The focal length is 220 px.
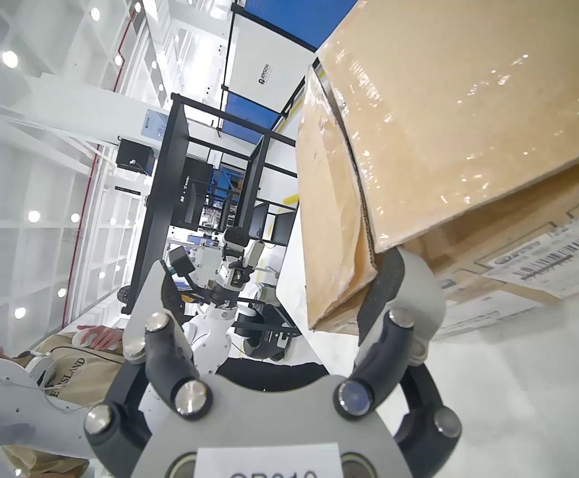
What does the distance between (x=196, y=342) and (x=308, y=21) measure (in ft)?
9.810

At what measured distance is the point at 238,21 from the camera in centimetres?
215.2

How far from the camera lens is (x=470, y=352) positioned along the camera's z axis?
21.3 centimetres

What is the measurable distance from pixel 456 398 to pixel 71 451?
0.604 meters

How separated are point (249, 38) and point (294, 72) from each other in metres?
0.673

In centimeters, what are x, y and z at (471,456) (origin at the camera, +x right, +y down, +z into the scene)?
(18.5, 20.5, 18.7)

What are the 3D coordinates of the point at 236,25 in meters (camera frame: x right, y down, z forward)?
(-0.489, -2.405, 2.206)

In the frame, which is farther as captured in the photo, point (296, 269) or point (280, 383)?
point (280, 383)

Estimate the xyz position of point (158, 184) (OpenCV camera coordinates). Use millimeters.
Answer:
(-428, -199, 748)

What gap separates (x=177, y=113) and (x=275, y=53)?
8.447 ft

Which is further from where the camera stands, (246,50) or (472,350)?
(246,50)

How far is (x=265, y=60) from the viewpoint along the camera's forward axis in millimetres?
2636

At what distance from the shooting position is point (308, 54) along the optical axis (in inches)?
96.15

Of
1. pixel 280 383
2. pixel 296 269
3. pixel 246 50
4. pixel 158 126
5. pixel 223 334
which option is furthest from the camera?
pixel 158 126

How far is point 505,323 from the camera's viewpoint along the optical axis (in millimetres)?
191

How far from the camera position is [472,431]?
0.194 metres

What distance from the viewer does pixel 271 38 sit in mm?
2310

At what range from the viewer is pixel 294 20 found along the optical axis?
6.769 ft

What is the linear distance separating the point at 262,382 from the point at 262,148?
2.921 feet

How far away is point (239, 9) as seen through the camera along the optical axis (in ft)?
6.624

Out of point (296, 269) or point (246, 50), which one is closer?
point (296, 269)

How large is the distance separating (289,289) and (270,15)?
2.854 metres

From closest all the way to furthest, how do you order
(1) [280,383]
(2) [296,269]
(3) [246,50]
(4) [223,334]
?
(4) [223,334], (2) [296,269], (1) [280,383], (3) [246,50]
